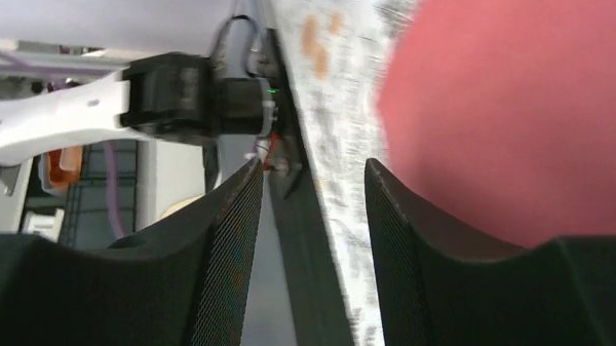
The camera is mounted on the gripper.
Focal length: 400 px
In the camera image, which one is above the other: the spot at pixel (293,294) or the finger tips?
the finger tips
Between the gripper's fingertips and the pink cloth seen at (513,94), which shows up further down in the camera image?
the gripper's fingertips
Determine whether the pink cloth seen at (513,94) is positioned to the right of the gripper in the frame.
yes
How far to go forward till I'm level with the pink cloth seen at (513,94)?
16 mm
